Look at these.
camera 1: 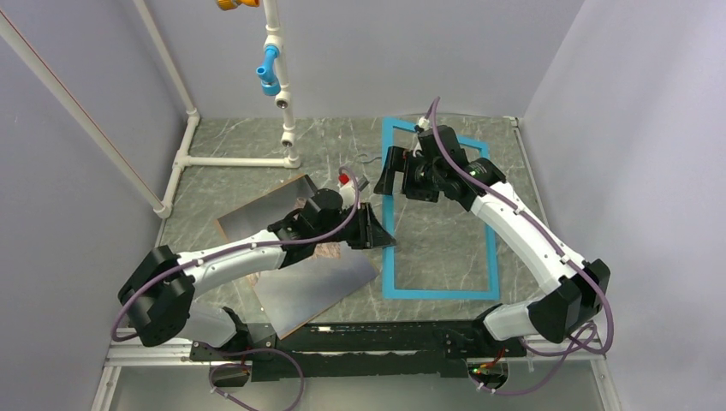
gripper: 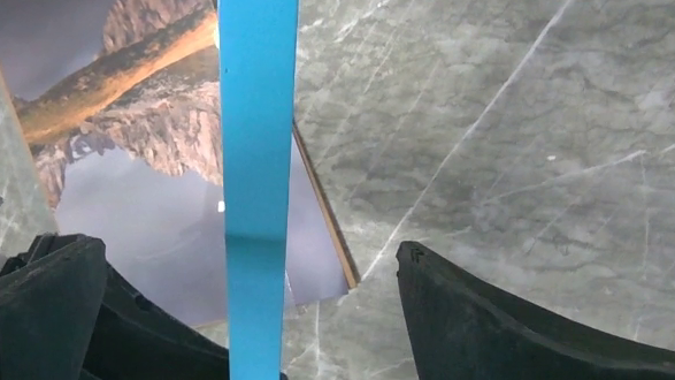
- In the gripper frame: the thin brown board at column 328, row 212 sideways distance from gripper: 5cm to the right
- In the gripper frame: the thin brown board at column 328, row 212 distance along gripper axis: 15cm
